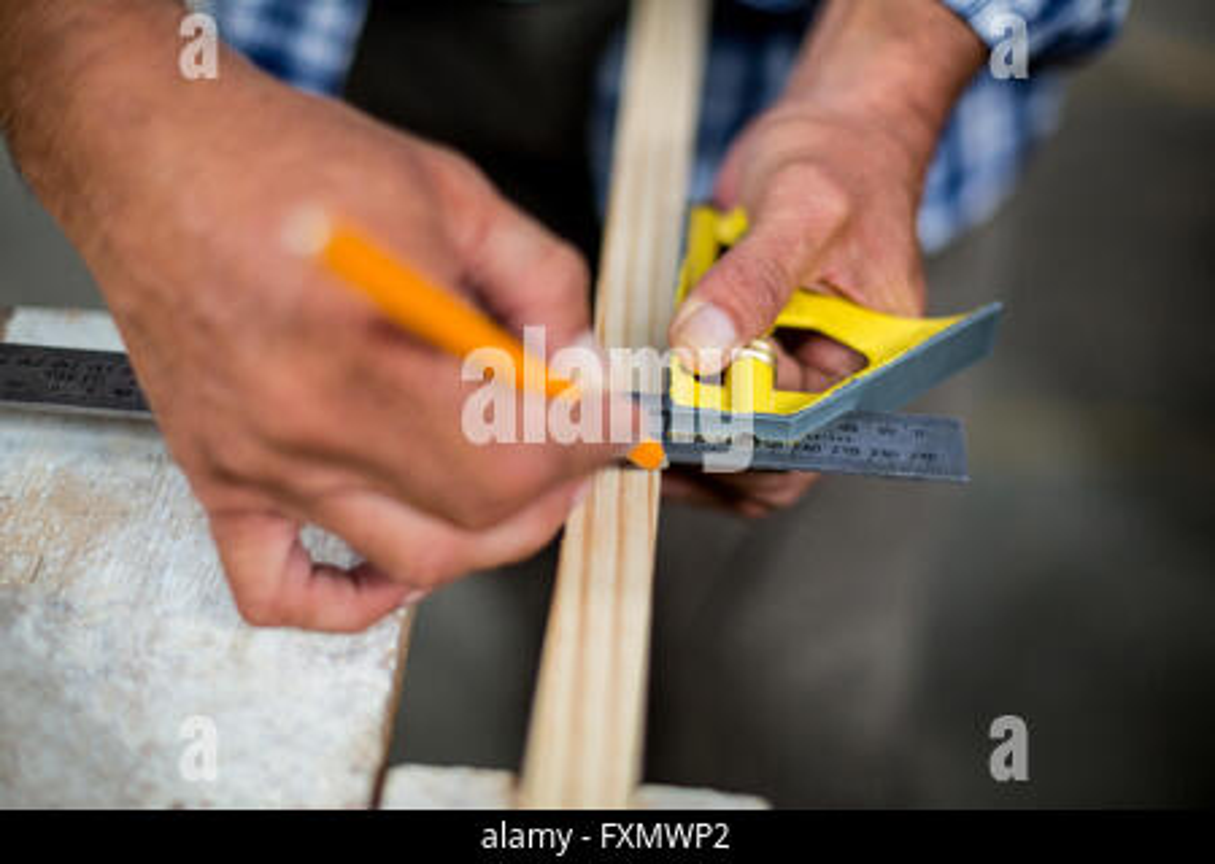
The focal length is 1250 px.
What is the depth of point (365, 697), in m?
0.597
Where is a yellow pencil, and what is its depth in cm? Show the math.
Location: (430, 309)
Edges: (292, 225), (662, 457)
Size in the image = sqrt((662 - 292)^2 + (457 - 225)^2) = 437 px
Actual size: about 15.0 cm
Depth = focal length * actual size / size in the image = 1250 * 15.0 / 437 = 42.9 cm
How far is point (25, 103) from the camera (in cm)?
60.3
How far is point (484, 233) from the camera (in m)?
0.540
